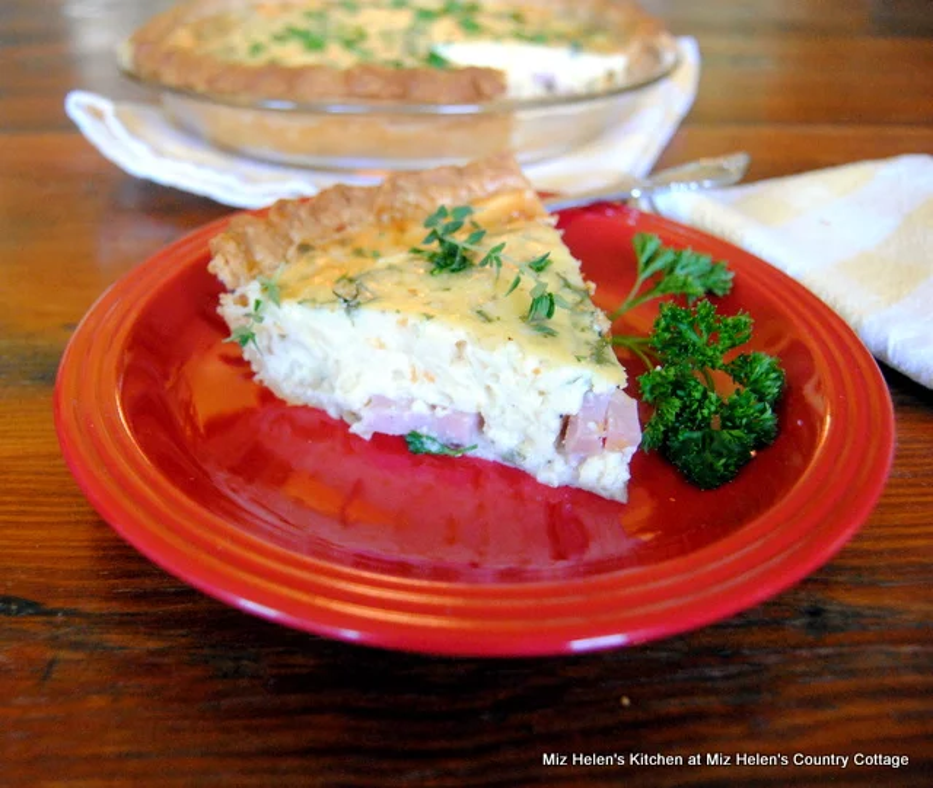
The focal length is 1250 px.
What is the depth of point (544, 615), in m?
0.257
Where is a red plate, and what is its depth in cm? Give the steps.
Position in the image: (458, 516)
Opposite edges: (67, 458), (878, 493)
Span in the image = √((878 - 67)² + (493 - 458)²) = 812 px
Actual span ≈ 19.6 cm
Distance from the camera = focal length · actual span / span in the image = 1250 · 19.6 / 812 = 30.2 cm
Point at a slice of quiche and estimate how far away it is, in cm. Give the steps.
Position in the image: (435, 322)
Opposite edges: (228, 229), (636, 412)
Span in the image = √((636 - 228)² + (412 - 229)²) = 447 px
Actual span ≈ 12.4 cm
Distance from the camera = focal length · actual span / span in the image = 1250 · 12.4 / 447 = 34.7 cm
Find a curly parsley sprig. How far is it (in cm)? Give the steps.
Position in the image: (697, 398)
Opposite edges: (697, 303), (720, 484)
Span in the image = √((720 - 697)² + (484 - 303)²) = 182 px
Actual span ≈ 4.7 cm
Distance from the camera = focal length · actual span / span in the image = 1250 · 4.7 / 182 = 32.3 cm
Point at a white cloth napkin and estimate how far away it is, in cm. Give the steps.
Position in the image: (274, 182)
Opposite edges: (108, 156), (672, 134)
Span in the image = √((672 - 108)² + (156 - 134)²) = 564 px
Actual span ≈ 21.2 cm
Distance from the camera = focal length · actual span / span in the image = 1250 · 21.2 / 564 = 47.0 cm
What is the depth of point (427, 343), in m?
0.336
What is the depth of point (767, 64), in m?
0.599
